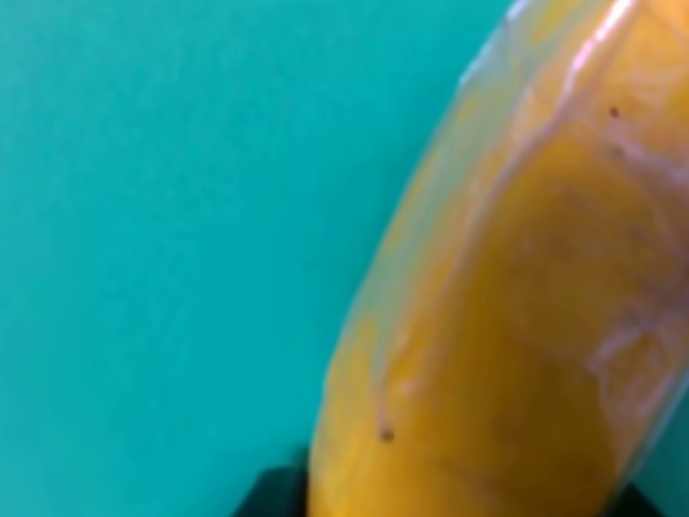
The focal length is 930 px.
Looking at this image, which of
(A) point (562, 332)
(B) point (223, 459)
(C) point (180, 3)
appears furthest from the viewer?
(B) point (223, 459)

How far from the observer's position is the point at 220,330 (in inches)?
4.93

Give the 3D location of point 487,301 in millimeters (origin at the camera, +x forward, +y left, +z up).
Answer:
(85, -13, -4)

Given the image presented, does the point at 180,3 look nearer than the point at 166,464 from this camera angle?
Yes

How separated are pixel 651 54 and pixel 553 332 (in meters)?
0.026

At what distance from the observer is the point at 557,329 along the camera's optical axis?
0.086m

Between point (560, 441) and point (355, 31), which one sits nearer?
point (560, 441)

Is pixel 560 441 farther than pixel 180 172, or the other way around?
pixel 180 172

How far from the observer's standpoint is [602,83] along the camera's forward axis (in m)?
0.082

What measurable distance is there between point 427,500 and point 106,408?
58mm

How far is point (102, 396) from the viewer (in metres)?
0.129

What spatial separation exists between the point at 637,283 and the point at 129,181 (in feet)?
0.211

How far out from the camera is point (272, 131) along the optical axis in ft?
0.380

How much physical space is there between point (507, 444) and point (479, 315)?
13 millimetres

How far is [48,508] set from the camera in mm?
136

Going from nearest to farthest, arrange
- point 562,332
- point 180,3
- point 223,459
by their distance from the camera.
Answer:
point 562,332 < point 180,3 < point 223,459

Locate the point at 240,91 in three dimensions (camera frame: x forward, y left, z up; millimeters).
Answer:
(114, 12, 20)

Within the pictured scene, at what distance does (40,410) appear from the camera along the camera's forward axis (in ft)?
0.428

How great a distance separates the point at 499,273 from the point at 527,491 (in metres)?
0.022

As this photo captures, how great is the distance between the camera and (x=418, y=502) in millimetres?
89

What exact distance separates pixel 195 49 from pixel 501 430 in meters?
0.058

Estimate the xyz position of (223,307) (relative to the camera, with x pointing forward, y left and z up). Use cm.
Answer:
(12.4, 1.6, -0.7)

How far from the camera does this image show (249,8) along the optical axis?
0.111m
